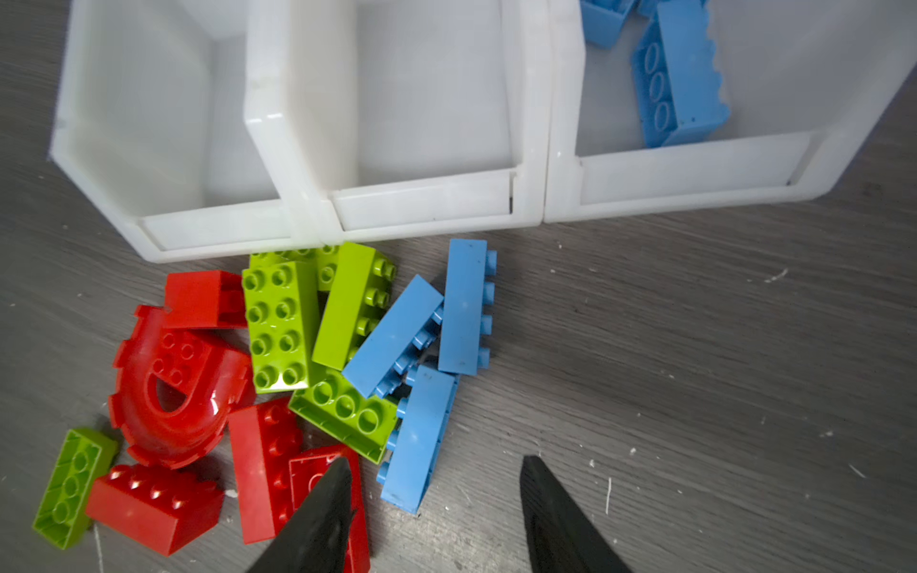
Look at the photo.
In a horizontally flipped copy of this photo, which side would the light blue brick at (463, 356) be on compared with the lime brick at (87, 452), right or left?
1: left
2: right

1

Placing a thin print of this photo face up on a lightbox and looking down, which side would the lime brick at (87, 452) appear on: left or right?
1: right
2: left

2

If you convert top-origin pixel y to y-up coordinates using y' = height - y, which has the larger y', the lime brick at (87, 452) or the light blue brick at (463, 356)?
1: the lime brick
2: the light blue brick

2

